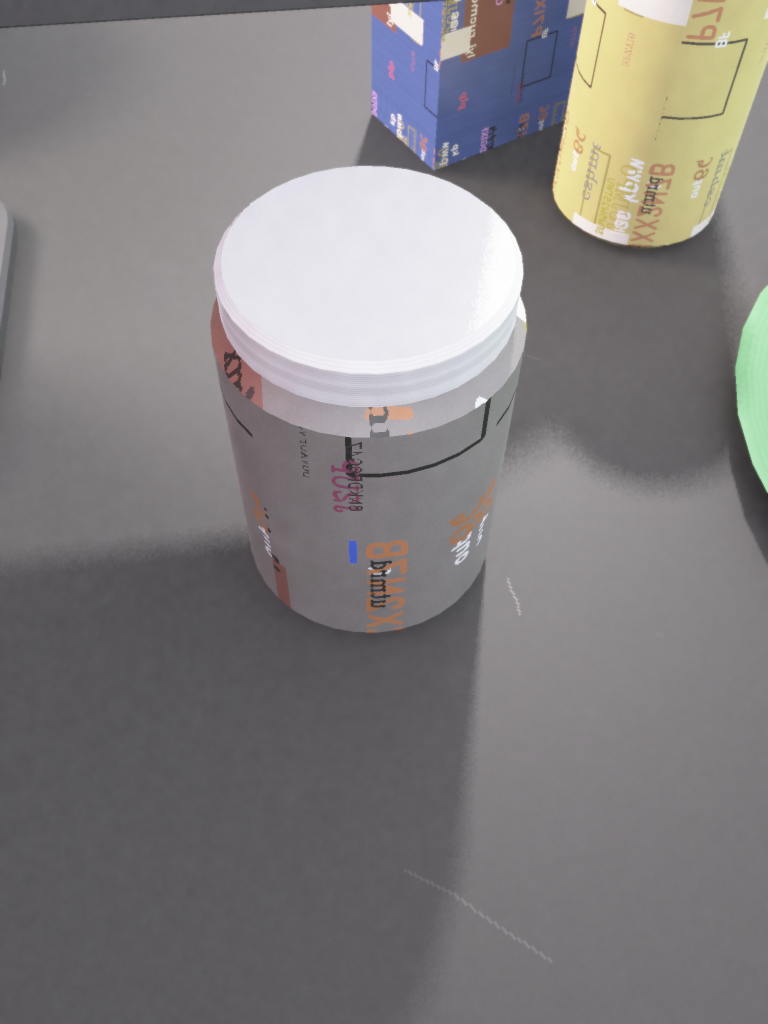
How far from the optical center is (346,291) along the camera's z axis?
0.719 ft

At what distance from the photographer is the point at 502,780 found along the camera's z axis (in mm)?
277

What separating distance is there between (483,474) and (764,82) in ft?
1.203

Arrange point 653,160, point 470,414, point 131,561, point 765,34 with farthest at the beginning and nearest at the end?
point 653,160
point 765,34
point 131,561
point 470,414

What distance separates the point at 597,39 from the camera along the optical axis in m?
0.357

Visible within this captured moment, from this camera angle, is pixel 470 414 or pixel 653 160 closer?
pixel 470 414

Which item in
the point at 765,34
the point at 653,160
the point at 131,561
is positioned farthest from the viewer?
the point at 653,160

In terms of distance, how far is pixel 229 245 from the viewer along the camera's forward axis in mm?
228

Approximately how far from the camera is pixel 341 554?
262 mm

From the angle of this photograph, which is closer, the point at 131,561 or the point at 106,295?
the point at 131,561

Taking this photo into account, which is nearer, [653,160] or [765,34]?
[765,34]

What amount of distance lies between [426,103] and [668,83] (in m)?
0.119

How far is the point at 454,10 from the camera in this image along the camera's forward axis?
0.388 meters

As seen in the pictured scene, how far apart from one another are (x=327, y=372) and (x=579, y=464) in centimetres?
16.2

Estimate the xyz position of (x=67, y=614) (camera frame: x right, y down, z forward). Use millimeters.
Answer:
(-104, 34, 308)

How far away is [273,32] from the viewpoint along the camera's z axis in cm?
51.9

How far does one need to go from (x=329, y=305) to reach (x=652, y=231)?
0.776 ft

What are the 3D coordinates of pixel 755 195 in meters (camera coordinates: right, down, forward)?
(0.174, -0.148, 0.440)

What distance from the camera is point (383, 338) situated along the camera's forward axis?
210mm

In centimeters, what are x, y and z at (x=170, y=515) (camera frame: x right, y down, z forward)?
(-7.5, 0.1, 33.1)

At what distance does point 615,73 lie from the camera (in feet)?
1.170

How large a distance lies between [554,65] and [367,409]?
0.302 meters

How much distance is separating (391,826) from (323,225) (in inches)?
6.53
